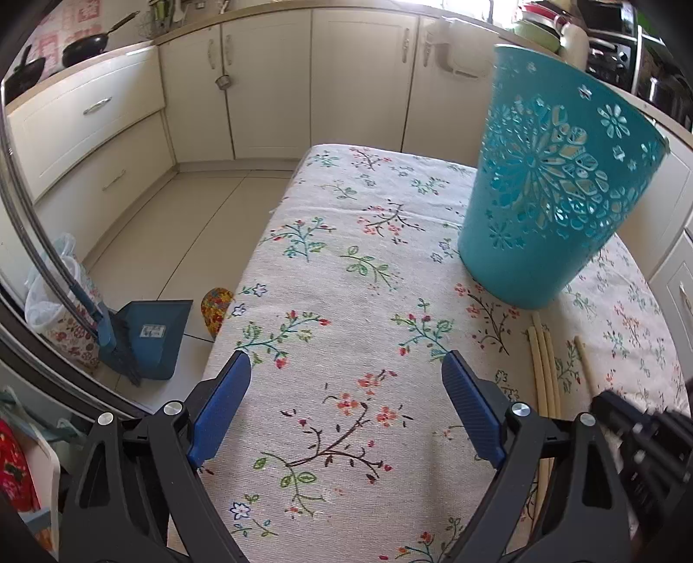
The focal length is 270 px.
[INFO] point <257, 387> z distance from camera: 4.7 inches
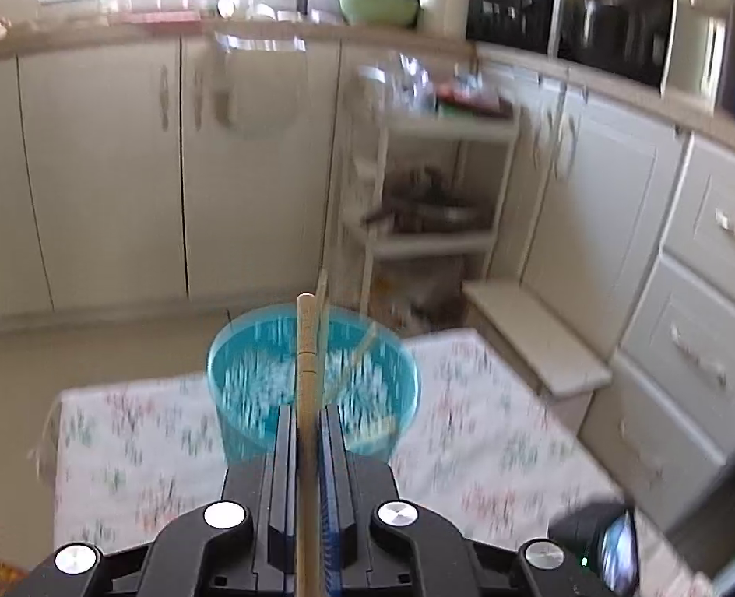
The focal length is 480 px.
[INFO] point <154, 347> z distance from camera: 43.8 inches
